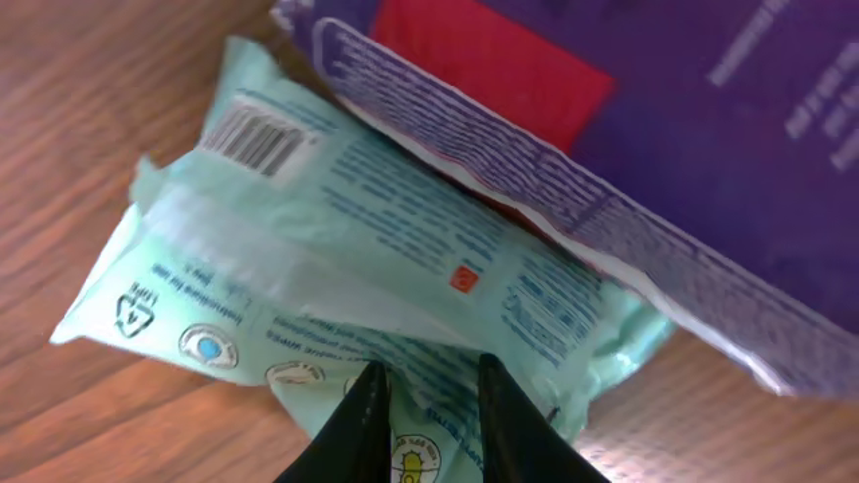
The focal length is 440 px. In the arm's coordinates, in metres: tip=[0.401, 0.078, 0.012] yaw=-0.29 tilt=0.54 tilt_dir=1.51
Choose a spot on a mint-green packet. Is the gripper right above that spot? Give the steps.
Mint-green packet: at (363, 255)
Going straight down, the gripper lands at: (426, 396)
Gap right in the picture ~ -0.014 m
Gap up in the picture ~ 0.031 m
Picture right, in the arm's axes = (cos(yaw), sin(yaw)) = (cos(-0.29), sin(-0.29)) = (0.958, -0.286)
Picture up, in the arm's axes = (-sin(yaw), cos(yaw)) = (0.286, 0.958)
Move = gap right * picture right + gap up * picture up = -0.014 * (0.958, -0.286) + 0.031 * (0.286, 0.958) = (-0.005, 0.034) m
Goal = tip + move = (0.401, 0.078) + (-0.005, 0.034) = (0.396, 0.112) m
Length of the move = sqrt((-0.005)**2 + 0.034**2) = 0.034 m
Lined up (within 0.02 m)? 0.034 >= 0.02, so no
